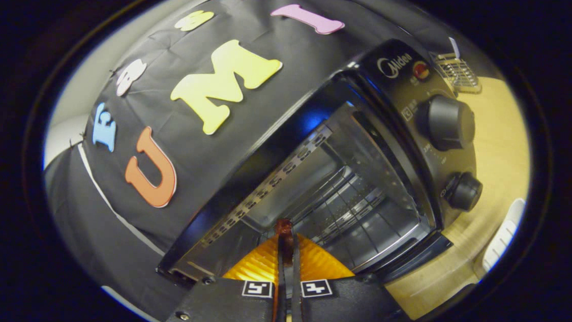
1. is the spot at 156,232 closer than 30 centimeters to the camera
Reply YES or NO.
NO
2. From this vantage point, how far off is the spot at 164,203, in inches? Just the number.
19.7
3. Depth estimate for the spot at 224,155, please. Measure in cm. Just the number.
48.2
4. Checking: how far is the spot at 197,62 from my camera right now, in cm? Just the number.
41.3
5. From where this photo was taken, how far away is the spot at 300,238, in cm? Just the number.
12.2
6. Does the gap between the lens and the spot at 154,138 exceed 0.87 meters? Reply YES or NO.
NO
